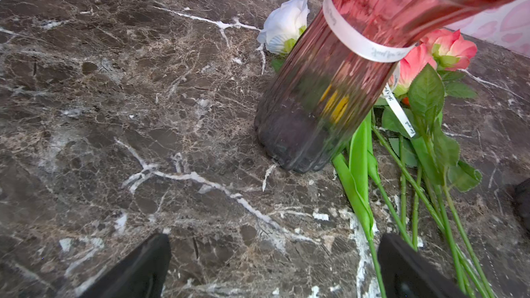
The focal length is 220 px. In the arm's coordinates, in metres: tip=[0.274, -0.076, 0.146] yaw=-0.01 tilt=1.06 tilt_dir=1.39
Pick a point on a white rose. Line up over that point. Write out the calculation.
White rose: at (286, 20)
Going straight down, the gripper lands at: (231, 257)
Gap right in the image ≈ 0.037 m
Gap up in the image ≈ 0.239 m
Image right, in the arm's axes = (cos(yaw), sin(yaw)) = (cos(-0.01), sin(-0.01)) = (1.000, -0.010)
Image up, in the arm's axes = (-sin(yaw), cos(yaw)) = (0.010, 1.000)
Move = gap right × image right + gap up × image up = 0.037 × (1.000, -0.010) + 0.239 × (0.010, 1.000) = (0.039, 0.239) m
Target = tip + move = (0.274, -0.076) + (0.039, 0.239) = (0.313, 0.163) m
Distance to move = √(0.039² + 0.239²) = 0.242 m
Lined up before moving (within 0.02 m)? 0.242 ≥ 0.02, so no
